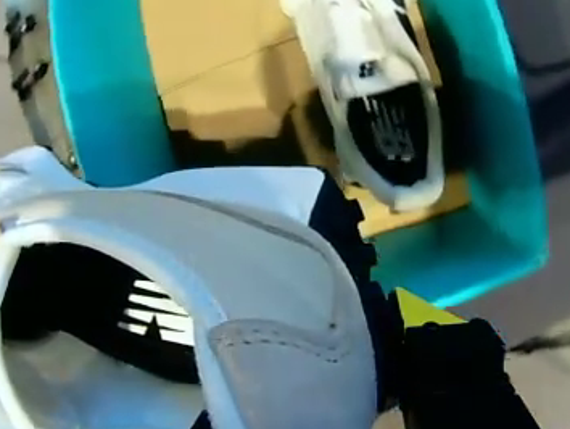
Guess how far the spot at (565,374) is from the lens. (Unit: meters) Its depth is about 0.922m.
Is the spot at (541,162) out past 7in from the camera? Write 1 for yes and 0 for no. 1
